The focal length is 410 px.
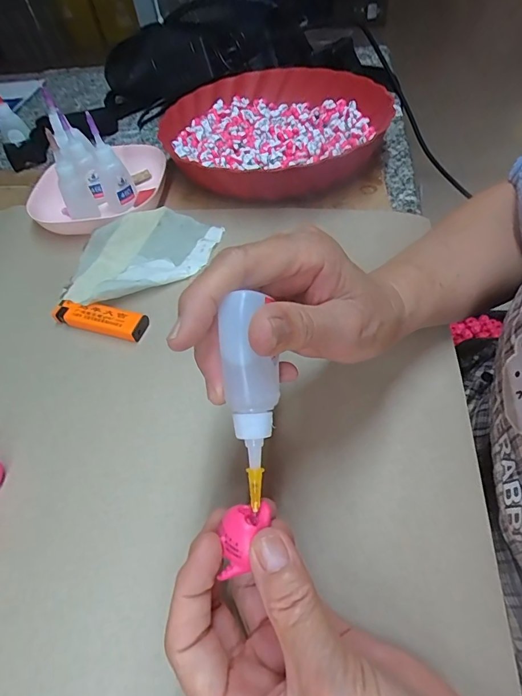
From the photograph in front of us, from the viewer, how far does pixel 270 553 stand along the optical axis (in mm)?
162

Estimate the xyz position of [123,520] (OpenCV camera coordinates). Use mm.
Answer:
(-82, 104, 246)

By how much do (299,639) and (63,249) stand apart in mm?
399

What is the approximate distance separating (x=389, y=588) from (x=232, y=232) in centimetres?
31.4

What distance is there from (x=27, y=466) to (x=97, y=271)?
177 mm

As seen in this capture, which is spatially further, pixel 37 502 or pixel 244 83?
pixel 244 83

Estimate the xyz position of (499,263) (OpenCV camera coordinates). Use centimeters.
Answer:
(17.1, -6.1, 29.3)

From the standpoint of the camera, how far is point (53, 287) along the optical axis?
1.385ft

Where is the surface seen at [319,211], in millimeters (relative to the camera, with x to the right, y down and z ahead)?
(58, -134, 401)

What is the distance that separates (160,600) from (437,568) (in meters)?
0.15

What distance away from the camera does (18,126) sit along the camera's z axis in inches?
20.83

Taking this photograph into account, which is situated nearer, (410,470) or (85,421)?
(410,470)

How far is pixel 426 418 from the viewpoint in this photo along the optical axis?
0.881ft

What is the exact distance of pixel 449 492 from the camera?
0.24 meters

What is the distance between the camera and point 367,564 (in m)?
0.22

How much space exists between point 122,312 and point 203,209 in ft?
0.51

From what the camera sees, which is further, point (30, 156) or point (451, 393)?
point (30, 156)

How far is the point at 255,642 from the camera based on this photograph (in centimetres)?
18.1

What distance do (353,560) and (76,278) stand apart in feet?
1.04

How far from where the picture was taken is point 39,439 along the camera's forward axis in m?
0.29

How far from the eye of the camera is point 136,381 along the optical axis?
30.5cm

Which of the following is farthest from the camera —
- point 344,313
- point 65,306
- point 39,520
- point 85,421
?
point 65,306

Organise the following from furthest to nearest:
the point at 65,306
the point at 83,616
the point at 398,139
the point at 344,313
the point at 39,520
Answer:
the point at 398,139 → the point at 65,306 → the point at 39,520 → the point at 83,616 → the point at 344,313
